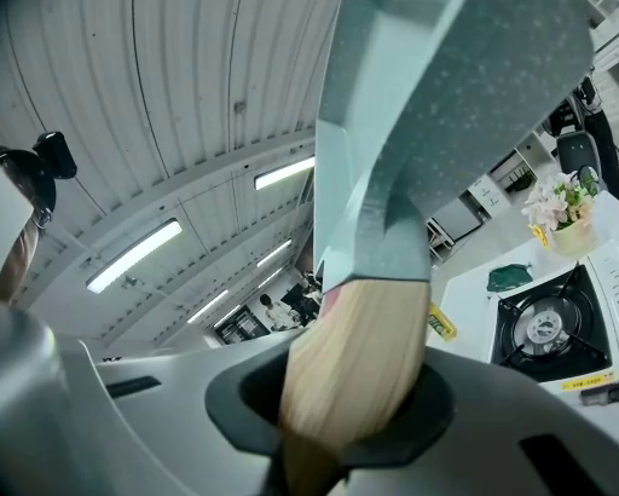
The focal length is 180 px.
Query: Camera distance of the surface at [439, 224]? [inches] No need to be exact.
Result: 99 in
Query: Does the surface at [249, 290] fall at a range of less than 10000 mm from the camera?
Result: yes
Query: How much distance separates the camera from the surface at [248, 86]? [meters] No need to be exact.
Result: 1.43 m
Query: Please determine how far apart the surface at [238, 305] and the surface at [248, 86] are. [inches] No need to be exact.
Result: 209 in
